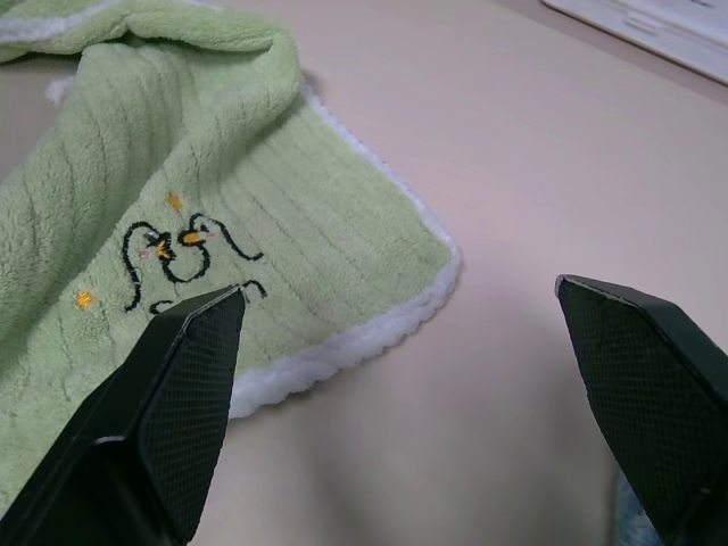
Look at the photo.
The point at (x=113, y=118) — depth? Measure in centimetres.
Approximately 17.2 cm
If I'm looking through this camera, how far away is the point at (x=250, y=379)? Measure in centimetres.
Approximately 13.3 cm
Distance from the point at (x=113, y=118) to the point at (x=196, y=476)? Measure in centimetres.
Approximately 15.2 cm
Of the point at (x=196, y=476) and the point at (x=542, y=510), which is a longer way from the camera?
The point at (x=542, y=510)
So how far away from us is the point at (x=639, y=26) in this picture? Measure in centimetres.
Approximately 28.7 cm
